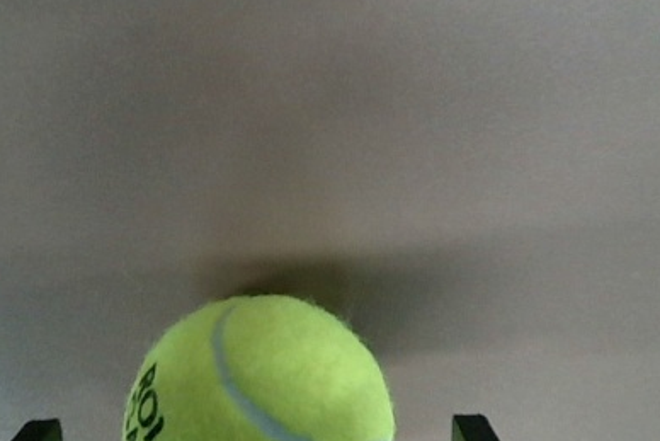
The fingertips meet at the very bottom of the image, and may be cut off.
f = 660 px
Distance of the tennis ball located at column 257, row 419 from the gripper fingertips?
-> 2.6 cm.
